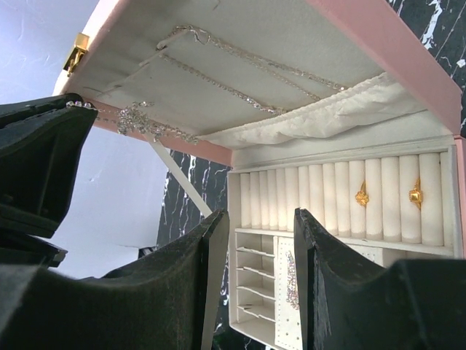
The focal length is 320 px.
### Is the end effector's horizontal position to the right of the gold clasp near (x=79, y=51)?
Yes.

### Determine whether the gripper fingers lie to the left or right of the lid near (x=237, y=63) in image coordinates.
right

